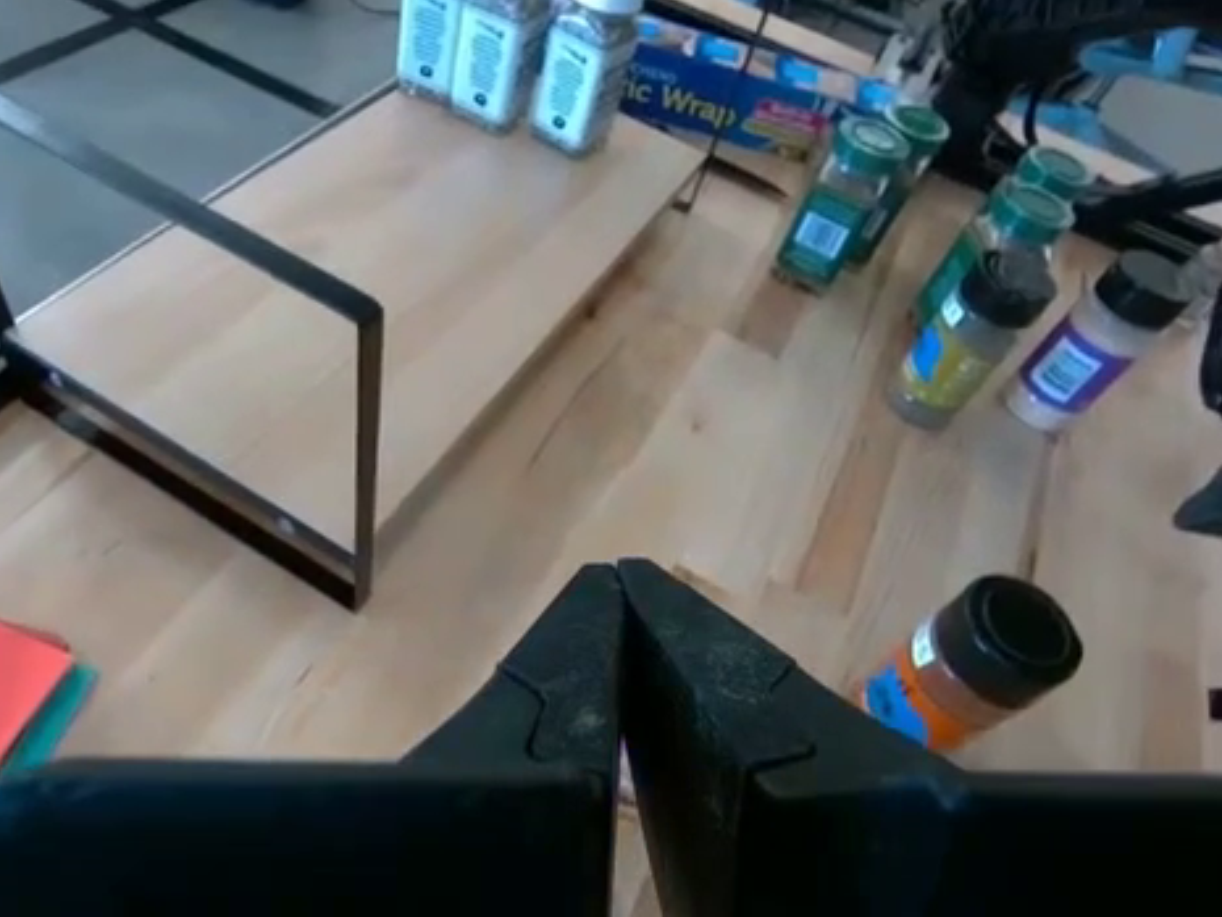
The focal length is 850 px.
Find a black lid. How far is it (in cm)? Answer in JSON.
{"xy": [1010, 650], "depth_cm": 29.7}
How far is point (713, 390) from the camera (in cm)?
50.7
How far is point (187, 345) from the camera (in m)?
0.397
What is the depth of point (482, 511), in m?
0.422
